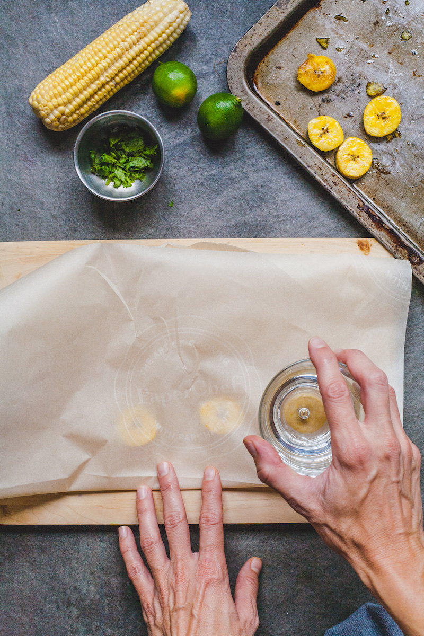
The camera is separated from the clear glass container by 38.3cm.
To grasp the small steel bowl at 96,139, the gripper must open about 7.3cm.
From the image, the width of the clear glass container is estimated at 8.4cm.
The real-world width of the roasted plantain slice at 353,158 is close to 3.1cm.
